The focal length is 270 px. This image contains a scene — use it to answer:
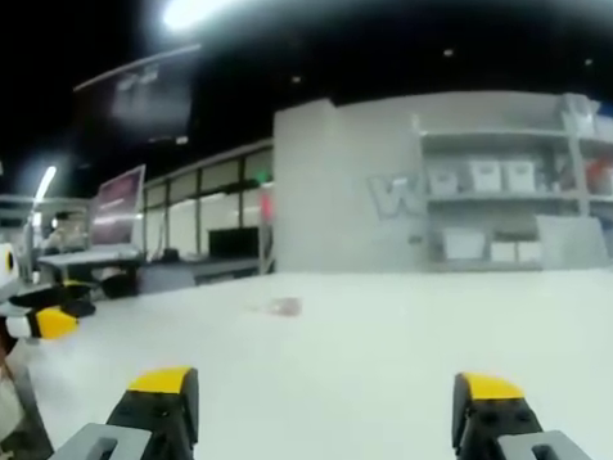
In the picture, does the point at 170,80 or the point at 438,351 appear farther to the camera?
the point at 170,80

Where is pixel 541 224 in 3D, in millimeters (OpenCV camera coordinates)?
(1070, -50, 899)

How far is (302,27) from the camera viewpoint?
198.4cm

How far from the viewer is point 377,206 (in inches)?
112.78

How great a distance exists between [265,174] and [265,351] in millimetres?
3764

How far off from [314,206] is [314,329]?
264.9 centimetres

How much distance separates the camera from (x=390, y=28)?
1.856m

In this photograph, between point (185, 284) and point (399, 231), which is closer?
point (185, 284)

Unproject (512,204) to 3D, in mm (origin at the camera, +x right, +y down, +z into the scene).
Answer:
(2099, -299, 2204)

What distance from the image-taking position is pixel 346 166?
9.813 ft

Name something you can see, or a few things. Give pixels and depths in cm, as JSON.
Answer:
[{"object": "bag", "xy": [284, 305], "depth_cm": 53.4}]

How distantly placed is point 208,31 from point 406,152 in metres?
2.404

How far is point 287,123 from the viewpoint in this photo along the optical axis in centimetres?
317.7

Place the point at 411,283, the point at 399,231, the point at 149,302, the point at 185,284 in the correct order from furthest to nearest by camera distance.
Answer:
1. the point at 399,231
2. the point at 185,284
3. the point at 411,283
4. the point at 149,302

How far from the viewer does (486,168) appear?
5.979 ft

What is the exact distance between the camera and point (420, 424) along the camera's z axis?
0.153 meters

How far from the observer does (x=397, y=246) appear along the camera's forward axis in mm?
2756

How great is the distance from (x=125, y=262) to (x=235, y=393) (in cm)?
59.0
